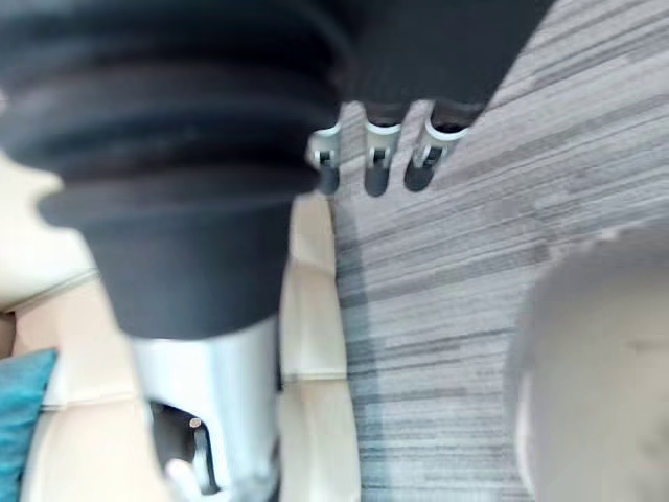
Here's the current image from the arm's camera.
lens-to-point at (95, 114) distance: 4.1 cm
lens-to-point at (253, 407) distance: 9.0 cm
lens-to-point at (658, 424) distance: 13.2 cm
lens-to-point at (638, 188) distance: 47.9 cm
